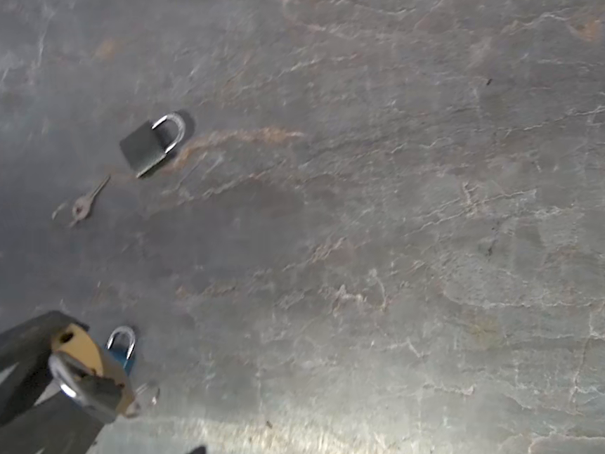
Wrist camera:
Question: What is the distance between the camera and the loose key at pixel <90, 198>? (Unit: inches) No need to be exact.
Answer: 17 in

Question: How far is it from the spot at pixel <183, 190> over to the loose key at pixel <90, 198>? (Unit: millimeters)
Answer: 79 mm

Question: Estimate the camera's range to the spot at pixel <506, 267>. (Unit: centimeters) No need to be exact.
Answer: 30 cm

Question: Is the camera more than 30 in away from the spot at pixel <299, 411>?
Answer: no

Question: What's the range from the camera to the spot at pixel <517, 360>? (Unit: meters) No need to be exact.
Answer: 0.30 m

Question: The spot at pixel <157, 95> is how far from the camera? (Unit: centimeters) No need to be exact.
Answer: 41 cm

